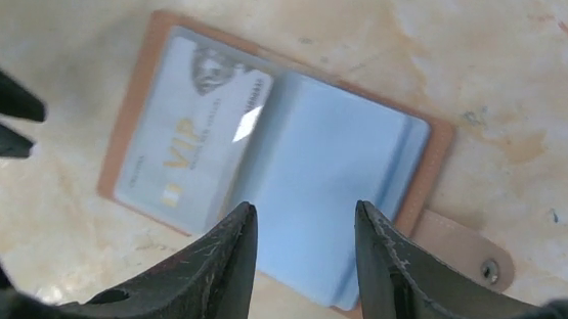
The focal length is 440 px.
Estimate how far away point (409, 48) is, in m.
0.206
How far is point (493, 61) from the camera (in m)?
0.200
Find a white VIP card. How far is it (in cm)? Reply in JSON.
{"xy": [210, 86], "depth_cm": 21.4}
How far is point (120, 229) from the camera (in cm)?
24.0
